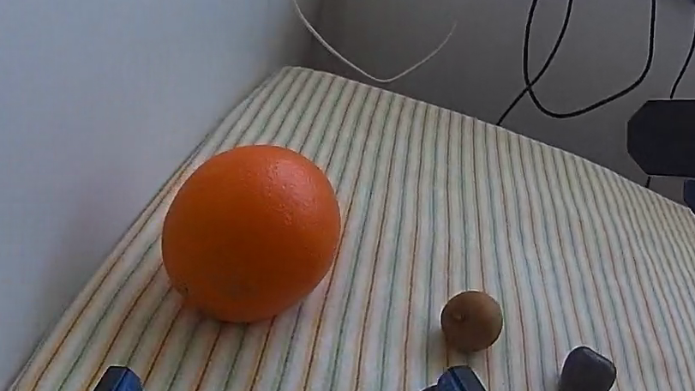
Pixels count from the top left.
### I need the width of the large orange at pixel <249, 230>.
68 mm

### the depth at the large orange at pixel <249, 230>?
176 mm

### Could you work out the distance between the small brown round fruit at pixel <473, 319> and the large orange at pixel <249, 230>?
97 mm

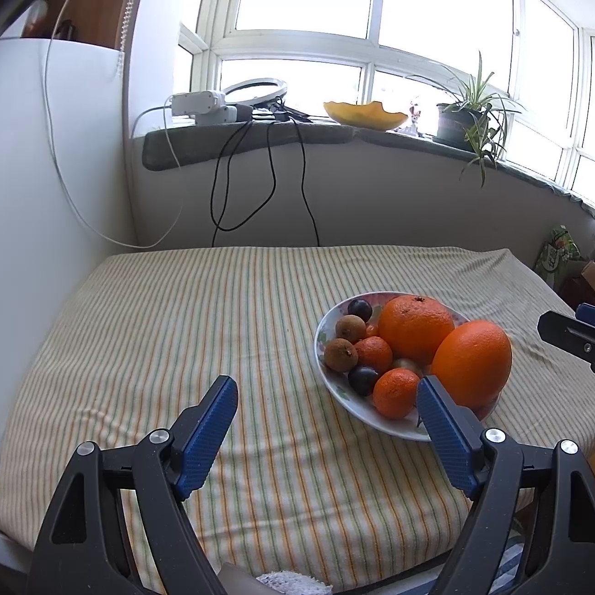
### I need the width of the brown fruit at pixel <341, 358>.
26 mm

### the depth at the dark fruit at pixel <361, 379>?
202 mm

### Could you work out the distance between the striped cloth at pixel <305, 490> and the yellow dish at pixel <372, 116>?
581 mm

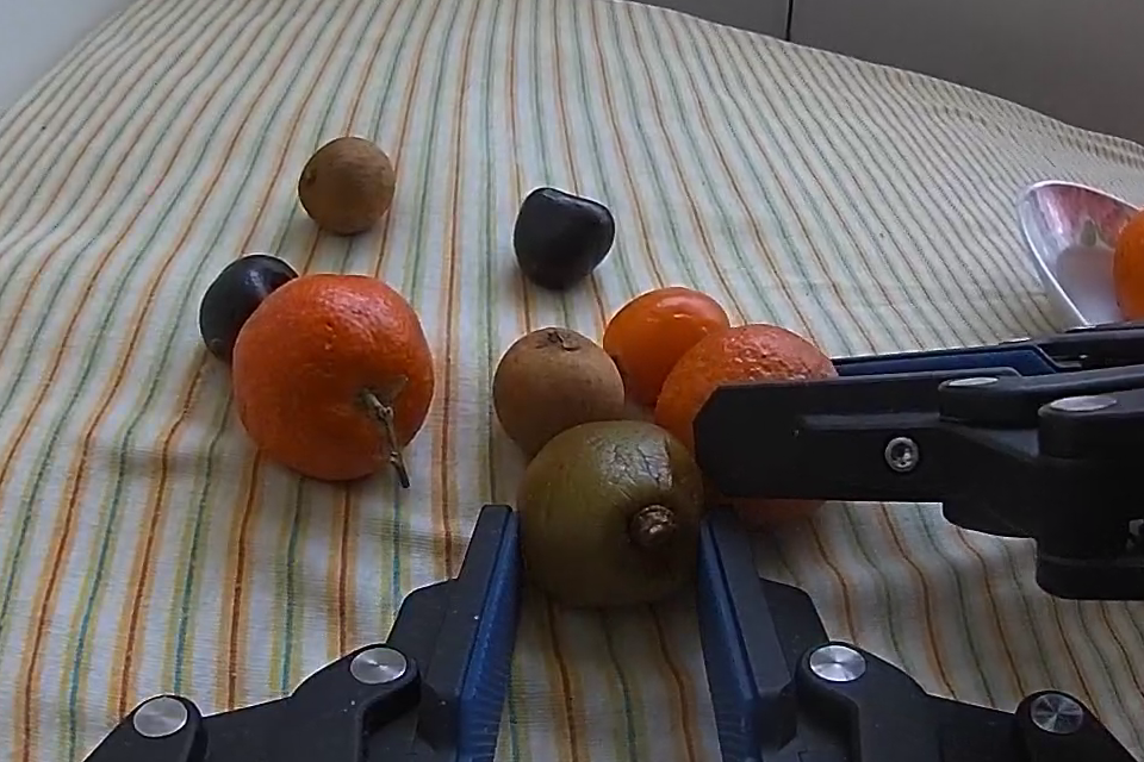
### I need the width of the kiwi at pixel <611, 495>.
30 mm

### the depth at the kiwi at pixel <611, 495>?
112 mm

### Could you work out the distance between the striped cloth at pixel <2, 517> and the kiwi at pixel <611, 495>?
117 mm

